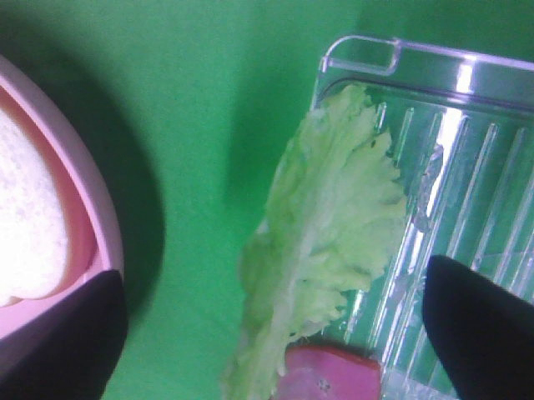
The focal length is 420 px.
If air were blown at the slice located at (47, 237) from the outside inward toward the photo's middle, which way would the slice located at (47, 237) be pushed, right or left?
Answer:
Right.
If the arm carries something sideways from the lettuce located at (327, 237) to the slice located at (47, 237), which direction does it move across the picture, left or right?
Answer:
Left.
